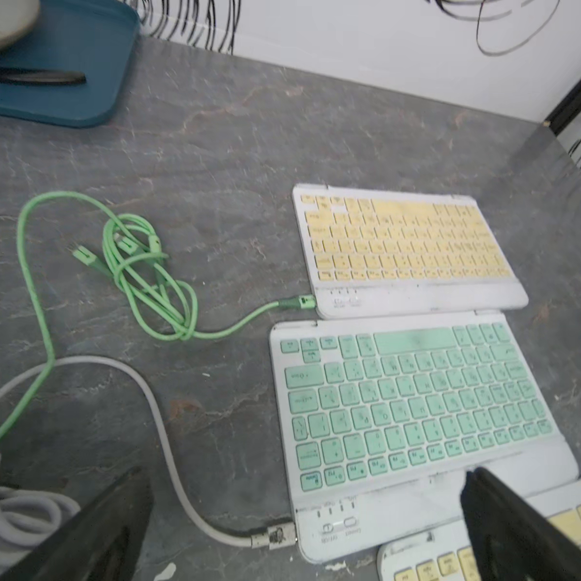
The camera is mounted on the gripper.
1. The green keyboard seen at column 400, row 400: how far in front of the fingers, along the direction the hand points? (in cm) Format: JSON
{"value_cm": 13.2}
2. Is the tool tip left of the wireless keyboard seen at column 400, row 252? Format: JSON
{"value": true}
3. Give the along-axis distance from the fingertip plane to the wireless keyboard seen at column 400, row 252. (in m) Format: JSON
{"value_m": 0.254}
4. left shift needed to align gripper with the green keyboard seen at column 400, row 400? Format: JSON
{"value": false}
